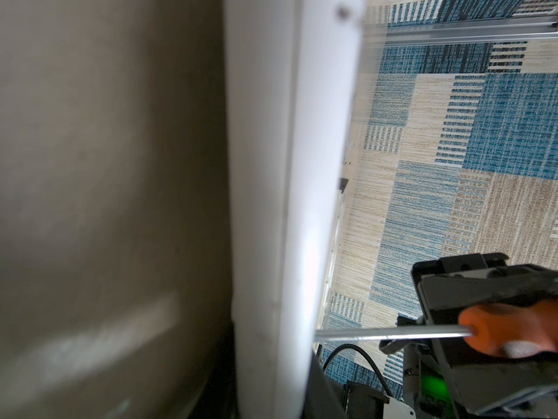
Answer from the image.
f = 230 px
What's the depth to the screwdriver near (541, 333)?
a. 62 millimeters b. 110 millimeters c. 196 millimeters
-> b
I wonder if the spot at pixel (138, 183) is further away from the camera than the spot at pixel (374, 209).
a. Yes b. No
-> b
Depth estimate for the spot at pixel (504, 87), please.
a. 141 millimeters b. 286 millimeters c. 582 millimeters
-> c
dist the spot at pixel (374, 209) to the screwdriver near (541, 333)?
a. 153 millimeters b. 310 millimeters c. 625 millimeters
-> c
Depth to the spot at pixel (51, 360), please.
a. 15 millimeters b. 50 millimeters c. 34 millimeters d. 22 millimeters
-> c
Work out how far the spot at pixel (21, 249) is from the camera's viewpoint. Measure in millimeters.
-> 27 millimeters
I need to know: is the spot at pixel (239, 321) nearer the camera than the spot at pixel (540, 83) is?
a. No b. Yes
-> b
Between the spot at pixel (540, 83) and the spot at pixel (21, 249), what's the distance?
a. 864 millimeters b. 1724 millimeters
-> a
